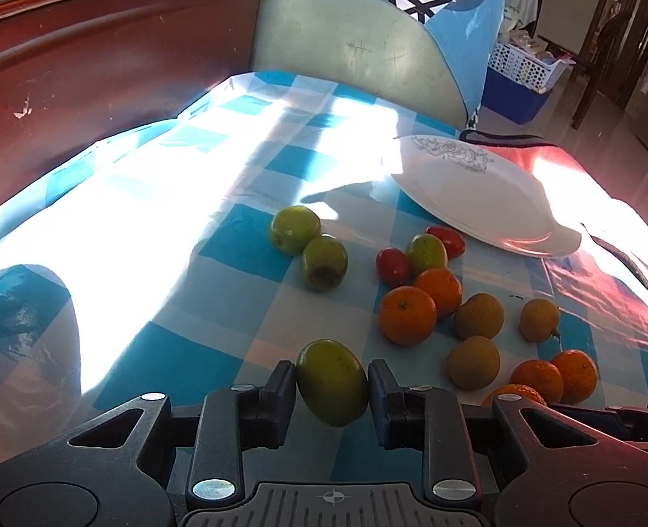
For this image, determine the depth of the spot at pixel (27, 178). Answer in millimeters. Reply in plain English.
The camera sees the spot at pixel (27, 178) at a depth of 228 millimeters.
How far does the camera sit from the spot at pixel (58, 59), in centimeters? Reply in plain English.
Relative to the camera, the spot at pixel (58, 59) sits at a depth of 21.1 centimeters.
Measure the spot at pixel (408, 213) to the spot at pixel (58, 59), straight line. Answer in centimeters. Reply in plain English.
Taking depth into account, the spot at pixel (408, 213) and the spot at pixel (58, 59) are 29.0 centimeters apart.
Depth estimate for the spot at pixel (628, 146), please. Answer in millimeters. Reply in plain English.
From the viewpoint of this photo, the spot at pixel (628, 146) is 2213 millimeters away.
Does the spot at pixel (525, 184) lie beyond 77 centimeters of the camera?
No.
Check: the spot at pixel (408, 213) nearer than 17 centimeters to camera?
No.
